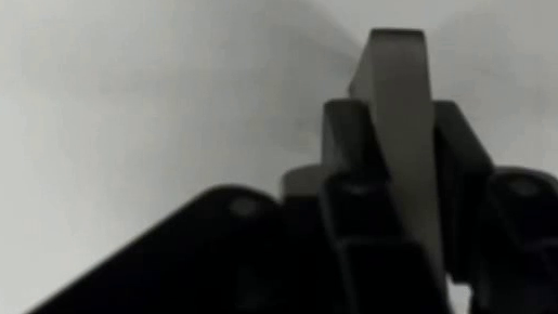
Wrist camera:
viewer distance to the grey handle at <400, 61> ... 16.2 centimetres
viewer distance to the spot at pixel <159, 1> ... 20.8 centimetres
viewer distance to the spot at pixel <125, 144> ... 19.8 centimetres
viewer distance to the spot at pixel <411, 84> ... 15.9 centimetres
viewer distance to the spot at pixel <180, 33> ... 20.6 centimetres
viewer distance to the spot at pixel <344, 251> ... 10.5 centimetres
